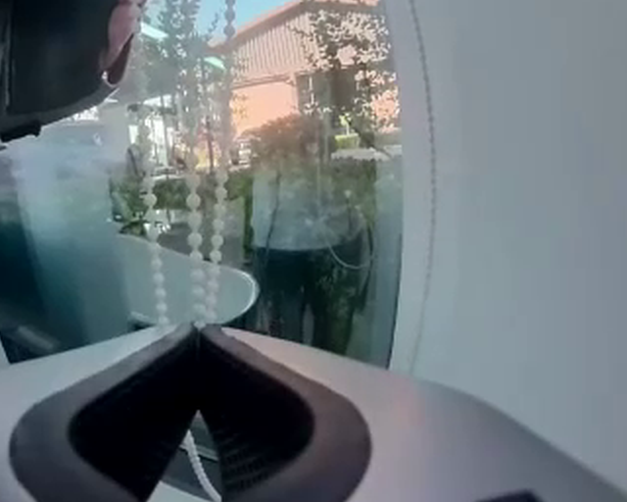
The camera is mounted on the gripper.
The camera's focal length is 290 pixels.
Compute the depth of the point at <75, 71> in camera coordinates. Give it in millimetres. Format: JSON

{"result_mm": 75}

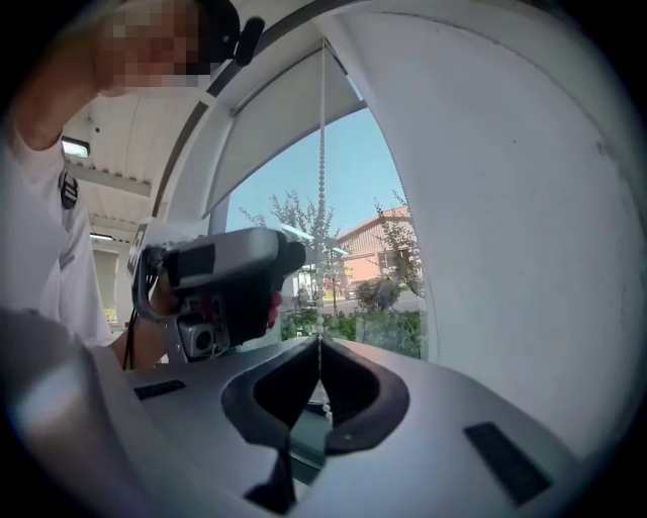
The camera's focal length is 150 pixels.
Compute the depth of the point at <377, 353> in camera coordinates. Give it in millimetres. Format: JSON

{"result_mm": 78}

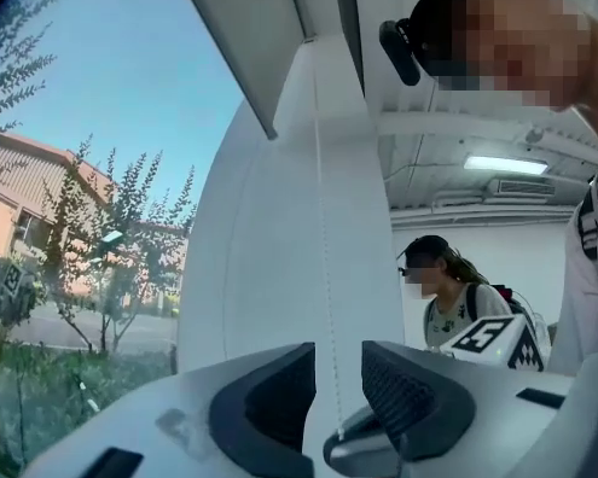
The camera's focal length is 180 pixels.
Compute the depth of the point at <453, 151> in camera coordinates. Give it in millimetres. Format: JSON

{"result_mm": 1451}

